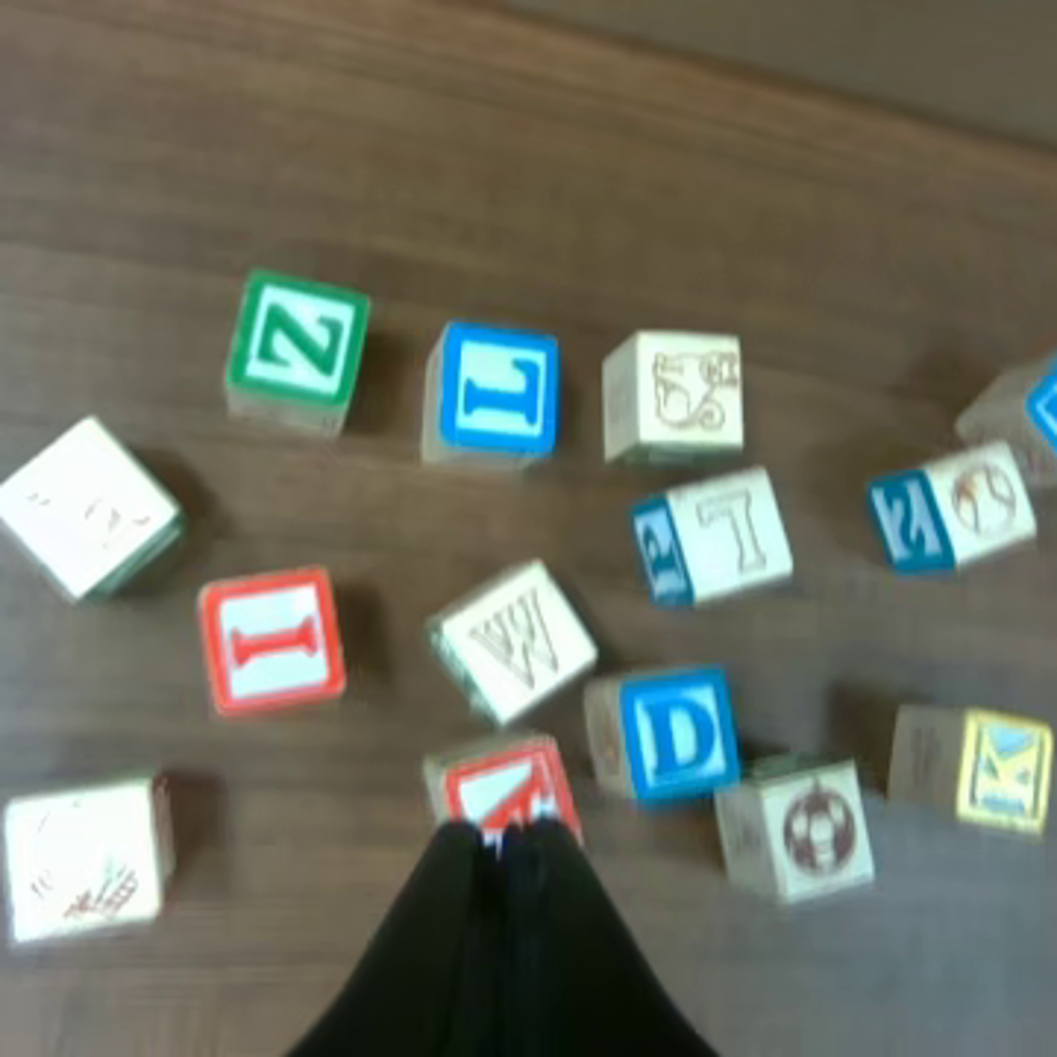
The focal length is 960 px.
Question: A pointer held at the white wooden cube located at (x=512, y=641) should indicate the cat cube located at (x=86, y=512). Which way in the image does it aim horizontally, right or left?
Answer: left

Question: Drawing a vertical line through the cat cube located at (x=86, y=512), how many of the white wooden cube located at (x=512, y=641) and the cat cube located at (x=86, y=512) lie strictly to its left in the picture: none or one?
Answer: none

Question: Facing the same way as the lens, would the blue-edged cube located at (x=1052, y=409) be off to your right or left?
Answer: right

